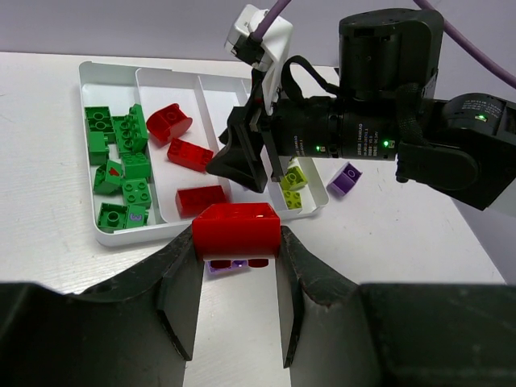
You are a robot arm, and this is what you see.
Input: To drag the purple lego @ [348, 175] away from the red lego @ [183, 153], should I pull it leftward in the picture?
Output: no
Input: Right or left: which direction should I push the purple lego @ [348, 175] to close its gap with the photo's centre line?
Output: left
